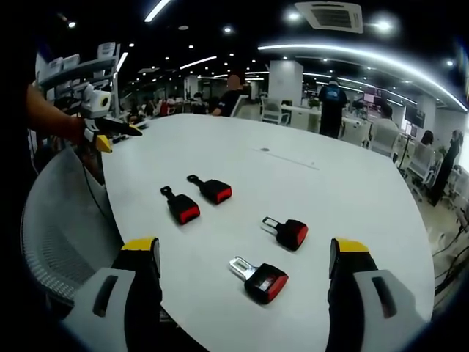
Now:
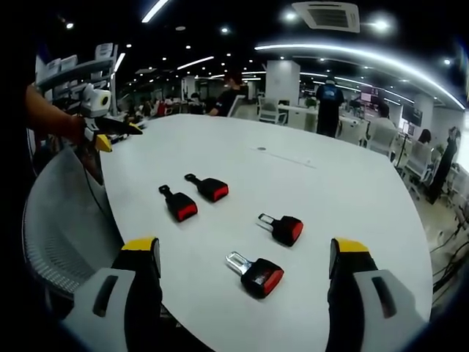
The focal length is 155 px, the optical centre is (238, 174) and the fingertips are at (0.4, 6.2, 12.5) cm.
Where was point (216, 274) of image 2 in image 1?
[219, 278]
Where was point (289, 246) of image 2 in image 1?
[293, 250]
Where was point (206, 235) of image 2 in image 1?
[209, 239]
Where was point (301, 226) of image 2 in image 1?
[306, 230]
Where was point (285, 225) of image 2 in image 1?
[289, 229]
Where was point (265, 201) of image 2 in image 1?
[268, 202]
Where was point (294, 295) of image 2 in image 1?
[298, 301]
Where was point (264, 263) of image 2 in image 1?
[268, 268]
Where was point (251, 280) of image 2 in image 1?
[255, 286]
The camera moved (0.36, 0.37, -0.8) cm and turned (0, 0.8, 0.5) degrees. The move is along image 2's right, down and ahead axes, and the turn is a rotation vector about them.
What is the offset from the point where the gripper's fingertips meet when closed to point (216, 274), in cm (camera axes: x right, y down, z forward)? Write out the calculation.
In image 1: (219, 278)
Lens distortion: too large to triangulate
Estimated depth: about 20.0 cm
Right of the camera: about -3.4 cm
Down from the camera: about 15.4 cm
From the fingertips = (right, down, depth) - fingertips = (-3.4, 15.4, 20.0) - (0.4, 6.2, 12.5) = (-3.8, 9.2, 7.5) cm
Between the fingers? no
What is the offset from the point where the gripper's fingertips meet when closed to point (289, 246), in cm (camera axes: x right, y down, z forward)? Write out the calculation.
In image 1: (293, 250)
Lens distortion: too large to triangulate
Estimated depth: about 24.8 cm
Right of the camera: about 9.1 cm
Down from the camera: about 12.9 cm
From the fingertips = (right, down, depth) - fingertips = (9.1, 12.9, 24.8) - (0.4, 6.2, 12.5) = (8.7, 6.7, 12.3) cm
Between the fingers? no
